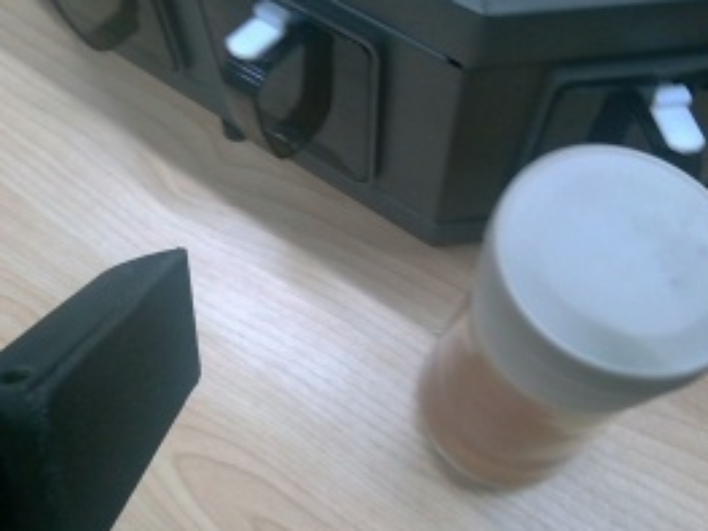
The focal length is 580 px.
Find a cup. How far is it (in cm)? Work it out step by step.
Position in the image: (583, 333)
Opposite edges: (476, 279), (693, 377)
Size in the image = √((693 − 476)² + (377 − 279)²) = 238 px
Real size ≈ 4.5 cm
Distance = focal length × real size / size in the image = 580 × 4.5 / 238 = 11.0 cm
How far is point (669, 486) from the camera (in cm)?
22.3
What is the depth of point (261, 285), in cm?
25.3
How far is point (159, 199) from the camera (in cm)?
27.1
